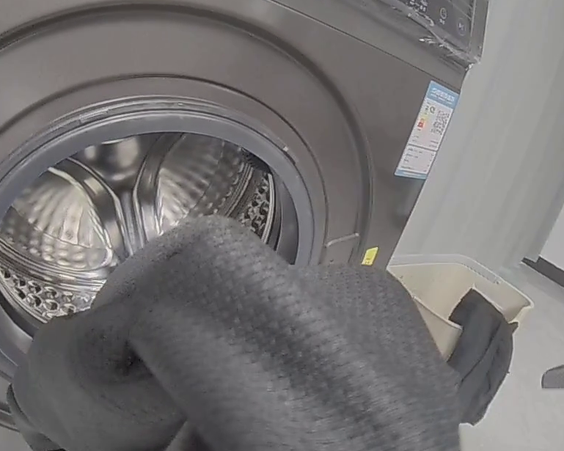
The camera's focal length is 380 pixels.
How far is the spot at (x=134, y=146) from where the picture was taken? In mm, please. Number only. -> 542
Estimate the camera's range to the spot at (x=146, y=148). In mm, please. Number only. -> 553
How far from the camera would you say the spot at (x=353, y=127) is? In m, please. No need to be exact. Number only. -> 0.35
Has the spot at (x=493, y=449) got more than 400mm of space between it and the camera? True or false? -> True.
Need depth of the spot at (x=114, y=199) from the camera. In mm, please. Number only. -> 574
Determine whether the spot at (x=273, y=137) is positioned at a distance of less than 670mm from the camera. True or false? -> True.
